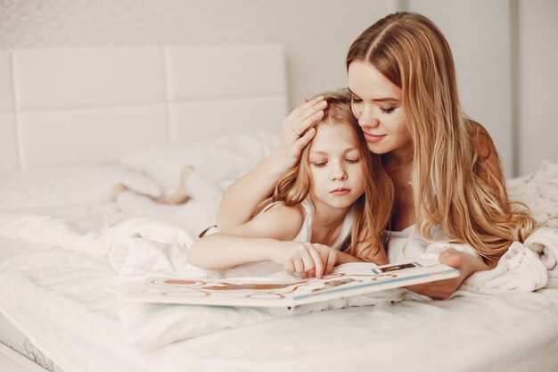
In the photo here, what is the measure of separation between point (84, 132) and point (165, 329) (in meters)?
1.91

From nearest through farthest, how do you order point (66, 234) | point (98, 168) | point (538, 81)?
point (66, 234), point (98, 168), point (538, 81)

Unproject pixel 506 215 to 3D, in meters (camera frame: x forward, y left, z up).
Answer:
(1.50, -0.54, -0.07)

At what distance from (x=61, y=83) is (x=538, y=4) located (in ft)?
7.72

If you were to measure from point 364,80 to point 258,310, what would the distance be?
60 centimetres

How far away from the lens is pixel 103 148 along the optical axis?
280cm

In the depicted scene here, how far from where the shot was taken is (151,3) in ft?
9.71

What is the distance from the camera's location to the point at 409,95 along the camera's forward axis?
1403mm

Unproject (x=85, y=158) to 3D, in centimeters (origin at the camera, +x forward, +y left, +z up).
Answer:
(276, 85, 12)

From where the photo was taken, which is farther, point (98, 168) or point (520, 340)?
point (98, 168)

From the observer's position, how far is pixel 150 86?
291 centimetres

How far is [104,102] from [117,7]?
448 mm

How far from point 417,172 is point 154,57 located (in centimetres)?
180

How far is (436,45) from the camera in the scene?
56.3 inches

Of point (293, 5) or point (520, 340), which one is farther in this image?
point (293, 5)

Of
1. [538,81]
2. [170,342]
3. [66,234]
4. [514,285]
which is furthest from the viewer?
[538,81]

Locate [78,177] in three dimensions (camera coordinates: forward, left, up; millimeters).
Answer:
(2439, 778, 31)

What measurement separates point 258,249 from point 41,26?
6.21ft

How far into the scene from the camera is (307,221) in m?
1.49

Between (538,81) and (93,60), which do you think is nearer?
(93,60)

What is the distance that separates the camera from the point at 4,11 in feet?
8.45

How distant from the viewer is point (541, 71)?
3.21 meters

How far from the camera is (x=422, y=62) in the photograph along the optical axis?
1412mm
